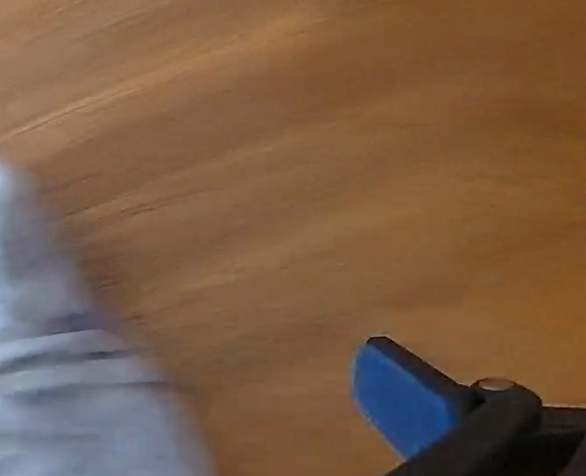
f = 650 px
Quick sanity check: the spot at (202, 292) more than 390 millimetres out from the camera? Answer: No.
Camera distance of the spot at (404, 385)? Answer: 111 millimetres.
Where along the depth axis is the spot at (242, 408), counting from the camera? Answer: 236 millimetres.
